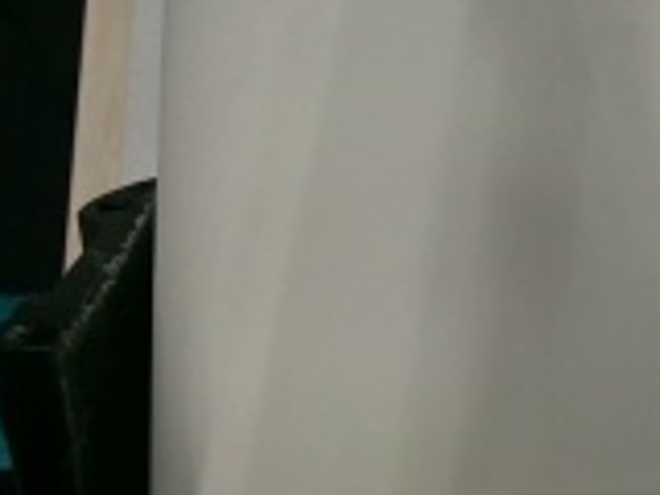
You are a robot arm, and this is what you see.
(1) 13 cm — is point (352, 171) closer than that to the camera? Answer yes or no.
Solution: yes
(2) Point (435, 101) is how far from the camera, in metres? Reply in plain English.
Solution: The camera is separated from point (435, 101) by 0.088 m.
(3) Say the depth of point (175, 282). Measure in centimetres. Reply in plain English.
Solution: The estimated depth of point (175, 282) from the camera is 8.6 cm.
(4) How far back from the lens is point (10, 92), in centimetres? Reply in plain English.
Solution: The camera sees point (10, 92) at a depth of 37.1 cm.
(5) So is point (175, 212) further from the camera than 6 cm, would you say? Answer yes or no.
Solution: yes
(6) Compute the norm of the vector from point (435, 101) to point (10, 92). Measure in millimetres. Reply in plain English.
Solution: The Euclidean distance from point (435, 101) to point (10, 92) measures 317 mm.
